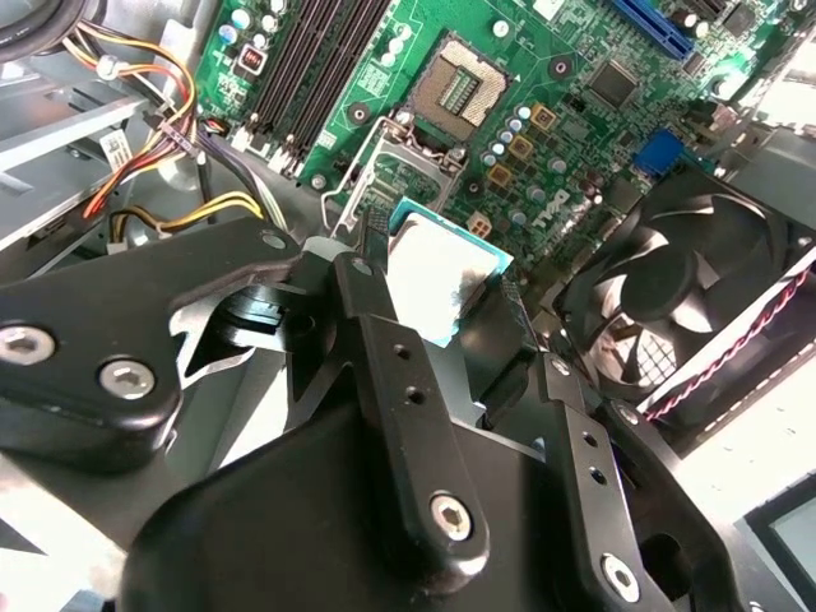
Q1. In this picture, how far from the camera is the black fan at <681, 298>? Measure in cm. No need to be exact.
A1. The black fan at <681, 298> sits about 19 centimeters away.

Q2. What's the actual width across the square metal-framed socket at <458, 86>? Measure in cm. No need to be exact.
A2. Probably around 4 centimeters.

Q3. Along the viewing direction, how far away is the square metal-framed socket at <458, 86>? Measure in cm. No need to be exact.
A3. Approximately 26 centimeters.

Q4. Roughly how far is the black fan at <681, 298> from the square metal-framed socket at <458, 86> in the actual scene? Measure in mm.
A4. Close to 149 millimeters.

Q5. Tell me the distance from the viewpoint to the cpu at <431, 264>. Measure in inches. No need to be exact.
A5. Around 6 inches.

